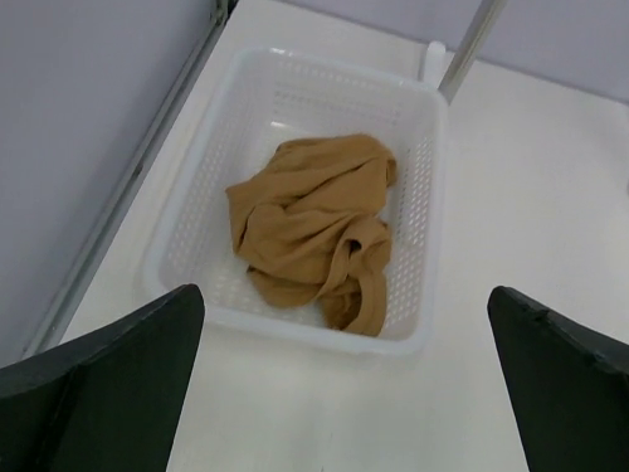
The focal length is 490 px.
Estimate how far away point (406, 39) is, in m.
0.799
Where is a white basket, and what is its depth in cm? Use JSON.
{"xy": [277, 96], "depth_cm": 62.4}
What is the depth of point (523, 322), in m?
0.122
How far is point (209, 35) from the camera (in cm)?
75.4
